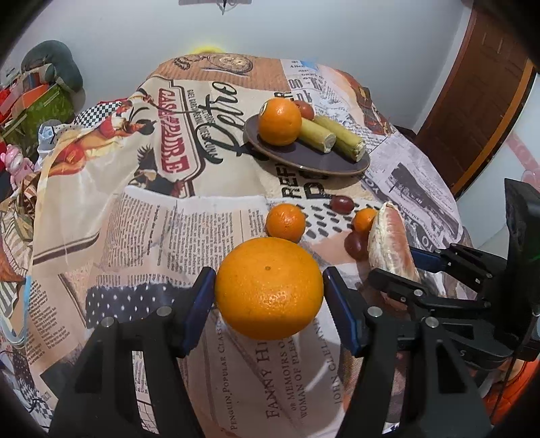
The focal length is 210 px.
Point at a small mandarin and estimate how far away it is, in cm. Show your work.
Location: (285, 222)
Opposite edges: (267, 216), (305, 227)
Span in the image = √((305 - 267)² + (227 - 216)²) = 40 px
Physical span ≈ 3.7 cm
Depth = focal length · physical span / span in the image = 210 · 3.7 / 40 = 19.4 cm
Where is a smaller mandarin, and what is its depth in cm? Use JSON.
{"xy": [362, 219], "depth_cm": 20.7}
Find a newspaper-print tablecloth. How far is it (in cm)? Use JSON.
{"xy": [168, 219], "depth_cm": 19.0}
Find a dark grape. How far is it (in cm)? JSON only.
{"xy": [353, 243], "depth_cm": 20.0}
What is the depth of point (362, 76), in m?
1.239
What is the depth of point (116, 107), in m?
0.525
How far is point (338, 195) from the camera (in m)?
0.251
